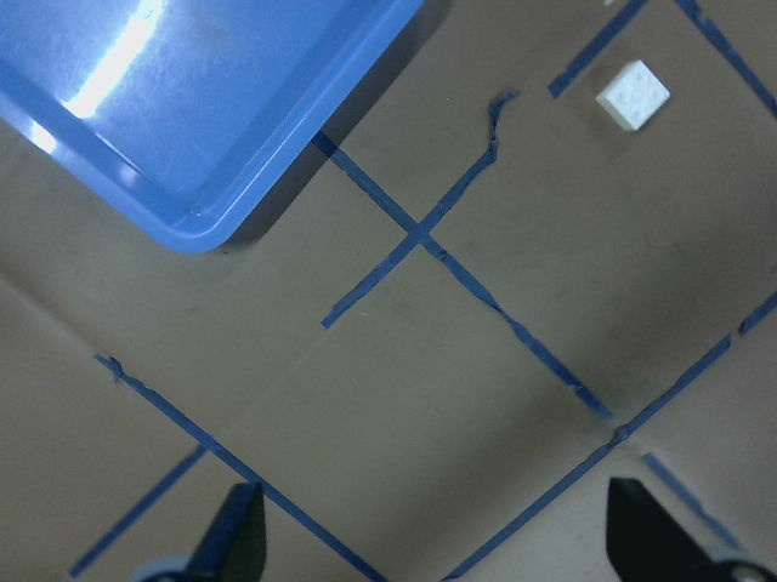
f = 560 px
In image terms, is the block left of the end effector? Yes or no?
Answer:
No.
Seen from my wrist camera, is the block above or below my line, and how far? Report lengths in inches.
Answer:
Up 6.7 in.
If the hand keeps moving straight where it points, how far until the fingertips are level with the block? Report lengths in inches.
Answer:
Roughly 9.1 in.
